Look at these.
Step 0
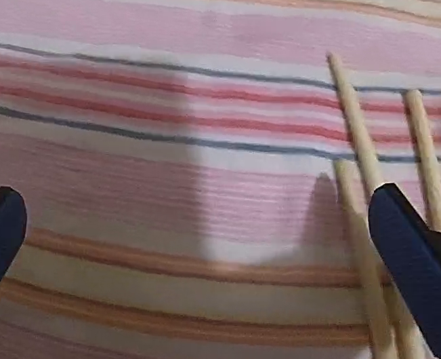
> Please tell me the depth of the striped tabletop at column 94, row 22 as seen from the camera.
Somewhere near 6.4 in.
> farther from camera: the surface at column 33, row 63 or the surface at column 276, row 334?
The surface at column 33, row 63, by depth.
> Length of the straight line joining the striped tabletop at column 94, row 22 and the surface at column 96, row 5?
About 0.4 in, straight-line.
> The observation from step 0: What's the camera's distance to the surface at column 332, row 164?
Looks like 5.7 in.
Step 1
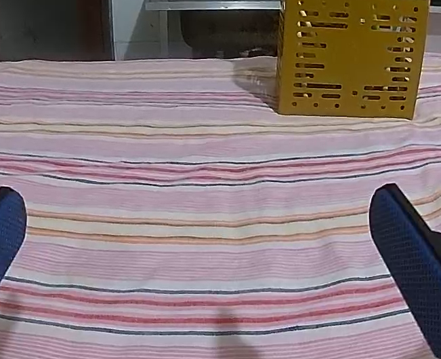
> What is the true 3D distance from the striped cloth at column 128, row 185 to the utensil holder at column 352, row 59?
Straight line: 9.8 in.
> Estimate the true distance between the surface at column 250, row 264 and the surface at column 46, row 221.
Around 5.3 in.
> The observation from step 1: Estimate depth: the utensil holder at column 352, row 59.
15.5 in.
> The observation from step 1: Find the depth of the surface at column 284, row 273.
That's 9.3 in.
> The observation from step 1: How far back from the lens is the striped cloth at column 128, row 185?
Estimated at 12.1 in.
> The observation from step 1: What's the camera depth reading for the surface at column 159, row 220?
Looks like 10.9 in.
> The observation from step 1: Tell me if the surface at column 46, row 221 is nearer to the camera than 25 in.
yep
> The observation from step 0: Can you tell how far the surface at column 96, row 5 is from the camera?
It's roughly 6.5 in from the lens.
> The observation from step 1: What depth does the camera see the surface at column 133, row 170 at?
I'd estimate 12.8 in.
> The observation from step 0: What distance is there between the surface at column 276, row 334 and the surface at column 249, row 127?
It comes to 2.9 in.
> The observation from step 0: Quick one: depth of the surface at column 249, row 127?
Roughly 5.9 in from the viewpoint.
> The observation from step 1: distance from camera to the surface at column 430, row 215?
The surface at column 430, row 215 sits about 10.8 in away.
